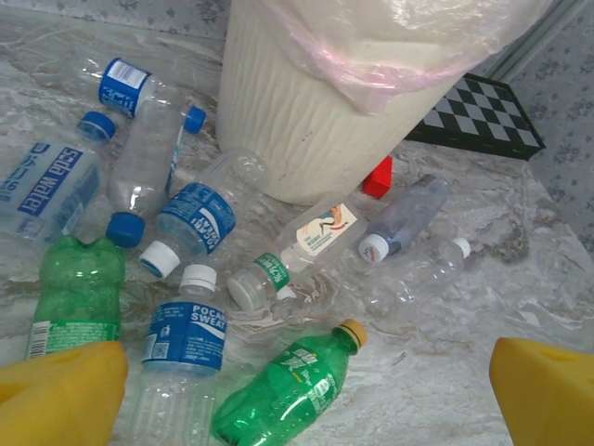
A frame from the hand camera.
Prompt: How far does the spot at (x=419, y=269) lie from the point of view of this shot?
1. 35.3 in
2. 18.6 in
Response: 2

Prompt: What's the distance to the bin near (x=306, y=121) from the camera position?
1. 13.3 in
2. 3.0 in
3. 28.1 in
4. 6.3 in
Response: 1

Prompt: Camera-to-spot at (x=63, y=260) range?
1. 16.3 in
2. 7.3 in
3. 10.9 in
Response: 3

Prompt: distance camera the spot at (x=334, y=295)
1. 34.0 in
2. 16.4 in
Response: 2

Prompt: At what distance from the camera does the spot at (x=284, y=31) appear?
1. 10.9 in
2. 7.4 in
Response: 1

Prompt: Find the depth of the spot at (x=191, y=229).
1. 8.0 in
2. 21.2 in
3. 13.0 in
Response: 3

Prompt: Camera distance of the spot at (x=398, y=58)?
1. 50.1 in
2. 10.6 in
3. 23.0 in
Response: 2

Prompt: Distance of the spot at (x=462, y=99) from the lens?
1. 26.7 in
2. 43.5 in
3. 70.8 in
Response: 1

